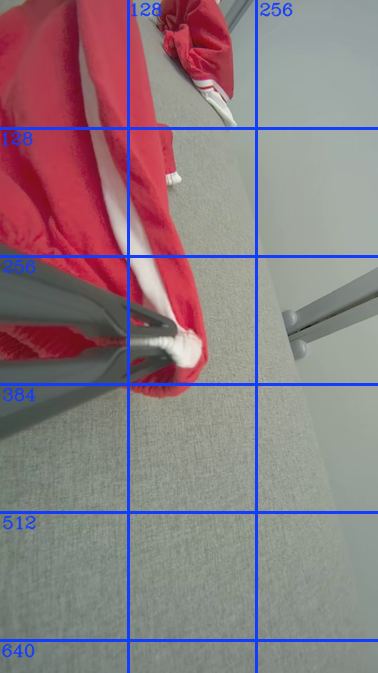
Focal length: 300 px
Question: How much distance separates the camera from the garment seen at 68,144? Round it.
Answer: around 0.14 meters

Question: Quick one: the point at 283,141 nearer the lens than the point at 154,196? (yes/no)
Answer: no

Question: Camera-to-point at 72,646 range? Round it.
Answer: around 0.12 meters

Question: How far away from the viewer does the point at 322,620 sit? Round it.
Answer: around 0.21 meters

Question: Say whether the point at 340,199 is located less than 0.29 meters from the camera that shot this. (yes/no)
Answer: no

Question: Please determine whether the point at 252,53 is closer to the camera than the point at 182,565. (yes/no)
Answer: no

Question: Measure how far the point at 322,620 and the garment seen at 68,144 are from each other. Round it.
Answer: around 0.35 meters

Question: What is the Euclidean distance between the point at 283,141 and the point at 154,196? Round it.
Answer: around 0.76 meters

